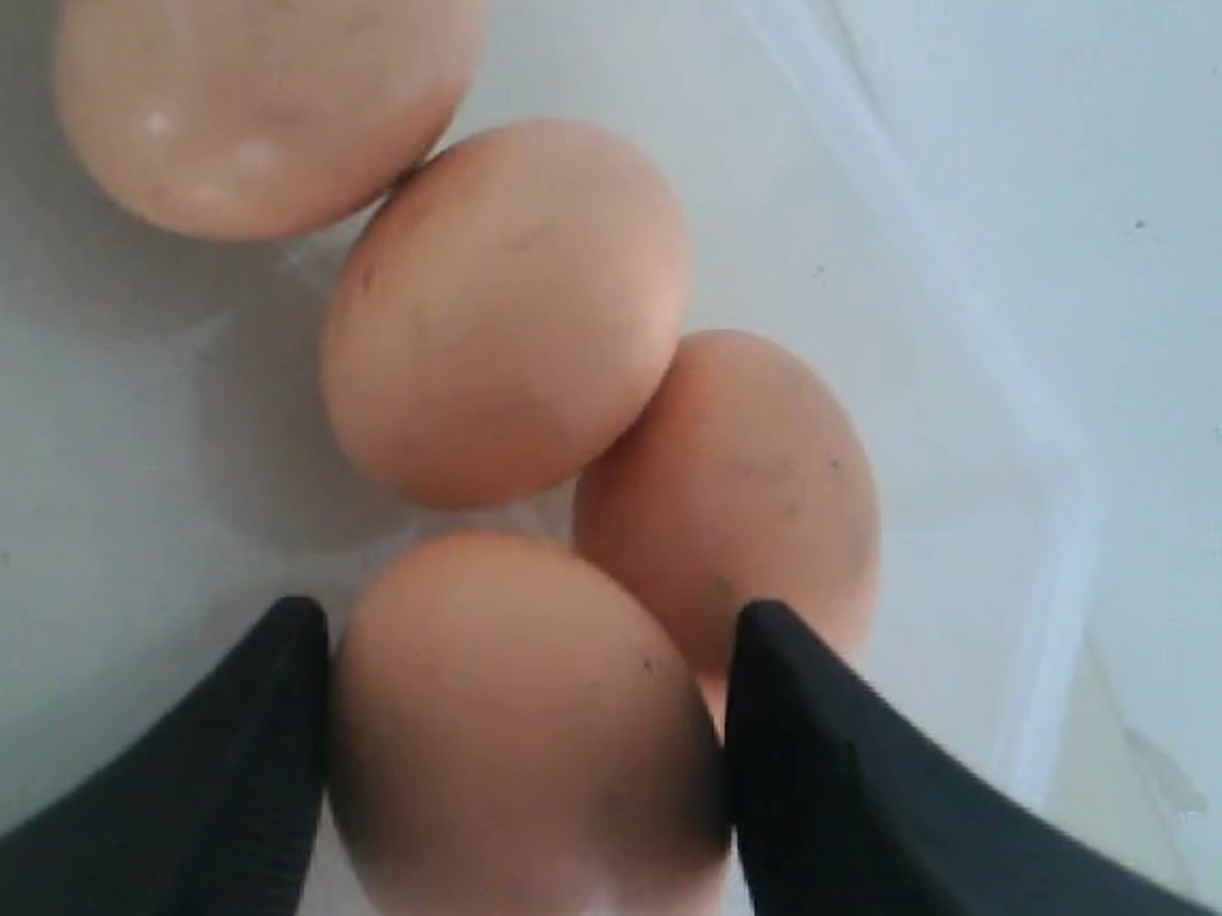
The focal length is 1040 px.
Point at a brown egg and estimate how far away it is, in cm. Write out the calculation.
Location: (525, 781)
Edge pixels: (334, 742), (715, 742)
Size in pixels = 715 - 334 = 381 px
Actual size ≈ 3.9 cm
Depth = focal length · actual size / size in pixels = 1040 · 3.9 / 381 = 10.6 cm
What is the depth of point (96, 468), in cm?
12.0
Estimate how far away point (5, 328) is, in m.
0.118
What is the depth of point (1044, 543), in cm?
24.9
